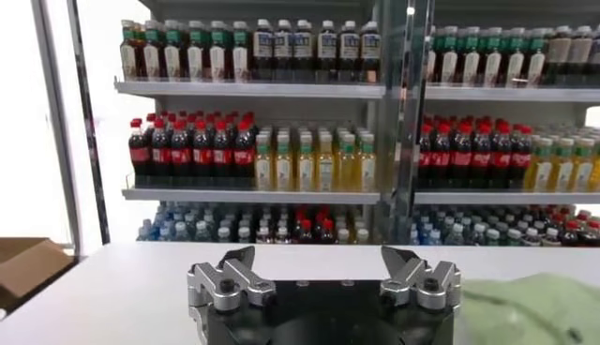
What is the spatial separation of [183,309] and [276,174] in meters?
0.722

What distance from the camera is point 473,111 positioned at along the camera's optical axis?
1363 mm

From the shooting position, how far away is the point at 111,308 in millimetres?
385

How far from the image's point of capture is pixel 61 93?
1.638 meters

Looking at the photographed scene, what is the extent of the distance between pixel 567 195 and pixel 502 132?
0.320 meters

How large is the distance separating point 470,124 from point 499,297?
2.990 feet

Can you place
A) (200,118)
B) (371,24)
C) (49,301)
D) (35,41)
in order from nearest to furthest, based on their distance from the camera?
(49,301), (371,24), (200,118), (35,41)

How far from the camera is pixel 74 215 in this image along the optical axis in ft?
5.855

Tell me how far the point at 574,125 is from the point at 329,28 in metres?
1.238

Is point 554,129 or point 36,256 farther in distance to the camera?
point 36,256

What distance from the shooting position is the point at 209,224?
114.3 cm

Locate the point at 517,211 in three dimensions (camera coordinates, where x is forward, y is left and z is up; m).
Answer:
(1.308, -0.925, -0.145)

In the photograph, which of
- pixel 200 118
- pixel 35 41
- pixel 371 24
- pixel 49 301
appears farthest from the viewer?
pixel 35 41

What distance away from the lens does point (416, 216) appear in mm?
1287

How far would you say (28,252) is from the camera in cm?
162.3

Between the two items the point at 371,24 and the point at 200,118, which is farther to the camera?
the point at 200,118

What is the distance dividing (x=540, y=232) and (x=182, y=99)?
153.0cm

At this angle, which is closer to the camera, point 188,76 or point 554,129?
point 188,76

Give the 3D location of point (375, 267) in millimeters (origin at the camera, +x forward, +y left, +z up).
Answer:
(485, -118, -141)

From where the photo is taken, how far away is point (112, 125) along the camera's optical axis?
1.658m

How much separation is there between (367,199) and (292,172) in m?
0.279

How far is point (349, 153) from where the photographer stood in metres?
1.070

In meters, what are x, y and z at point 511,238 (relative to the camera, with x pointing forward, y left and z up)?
(1.128, -0.778, -0.225)
